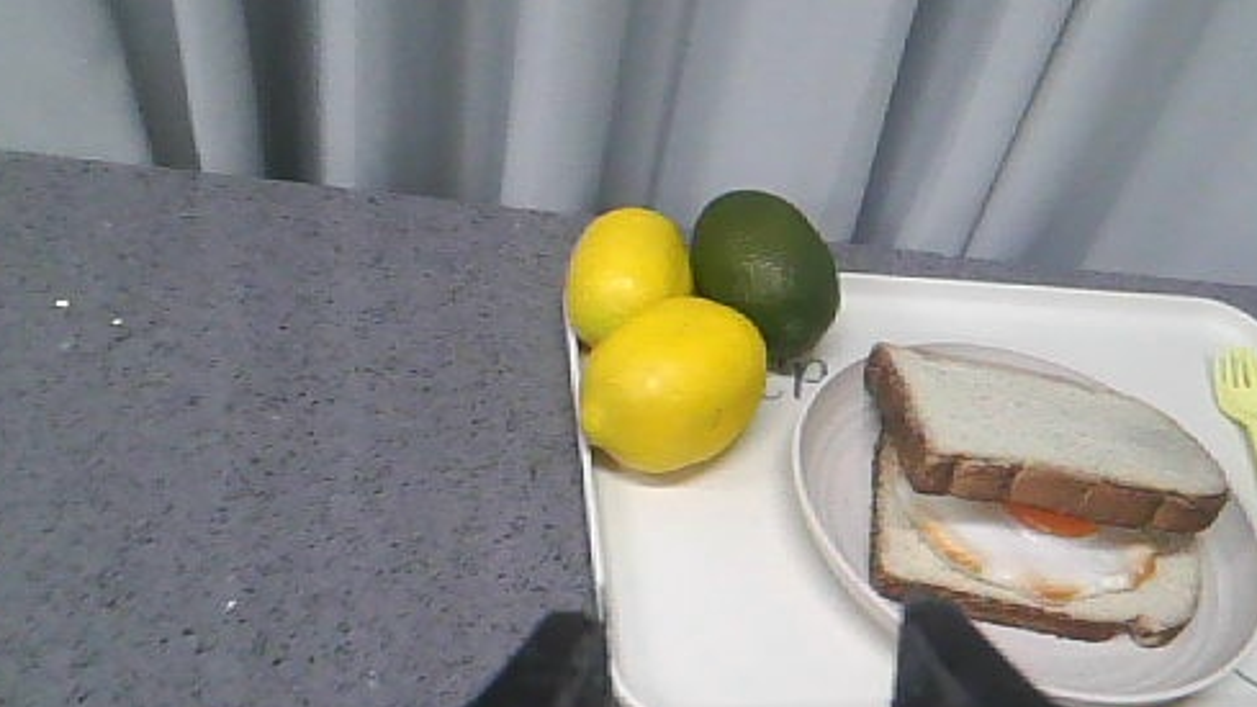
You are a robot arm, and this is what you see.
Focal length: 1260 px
Give me the depth of the sandwich at x=1044, y=502.
A: 195.2 cm B: 23.3 cm C: 47.3 cm D: 96.0 cm
C
What's the actual width across the sandwich at x=1044, y=502?
A: 22.8 cm B: 41.2 cm C: 12.7 cm D: 7.0 cm
C
